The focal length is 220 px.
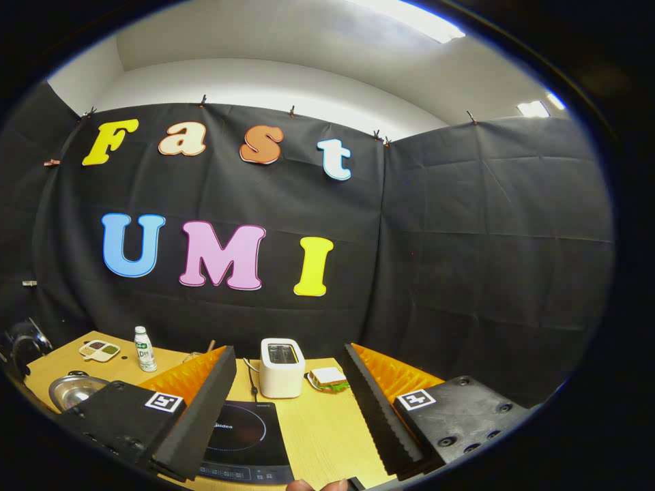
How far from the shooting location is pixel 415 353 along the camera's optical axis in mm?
851

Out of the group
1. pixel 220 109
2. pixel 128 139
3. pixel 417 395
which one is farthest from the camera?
pixel 220 109

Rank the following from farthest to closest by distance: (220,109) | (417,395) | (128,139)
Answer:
(220,109)
(128,139)
(417,395)

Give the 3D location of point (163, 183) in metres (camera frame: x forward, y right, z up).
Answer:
(0.758, -0.737, 0.337)

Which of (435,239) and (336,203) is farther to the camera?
(336,203)

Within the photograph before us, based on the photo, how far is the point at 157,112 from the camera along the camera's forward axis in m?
0.704

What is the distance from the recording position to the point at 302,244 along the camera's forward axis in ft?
3.409

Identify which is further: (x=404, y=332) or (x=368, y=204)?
(x=368, y=204)

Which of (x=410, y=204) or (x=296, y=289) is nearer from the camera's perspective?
(x=296, y=289)

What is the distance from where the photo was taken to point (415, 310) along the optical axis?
94.0cm

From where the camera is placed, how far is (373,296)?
3.800 ft

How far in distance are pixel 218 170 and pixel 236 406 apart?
1084mm

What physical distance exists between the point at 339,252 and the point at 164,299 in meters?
0.893

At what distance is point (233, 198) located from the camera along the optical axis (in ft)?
3.045

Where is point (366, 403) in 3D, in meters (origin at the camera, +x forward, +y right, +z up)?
(0.088, 0.026, -0.096)

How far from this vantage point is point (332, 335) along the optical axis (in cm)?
105.8

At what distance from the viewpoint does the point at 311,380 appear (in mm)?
621

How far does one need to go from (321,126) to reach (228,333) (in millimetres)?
1436

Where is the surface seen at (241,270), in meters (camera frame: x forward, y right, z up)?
(0.913, -0.382, -0.127)

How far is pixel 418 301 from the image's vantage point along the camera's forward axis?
94.5 centimetres

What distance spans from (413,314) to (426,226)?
0.481 metres

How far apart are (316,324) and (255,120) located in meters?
1.321

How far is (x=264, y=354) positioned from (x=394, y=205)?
107.9cm
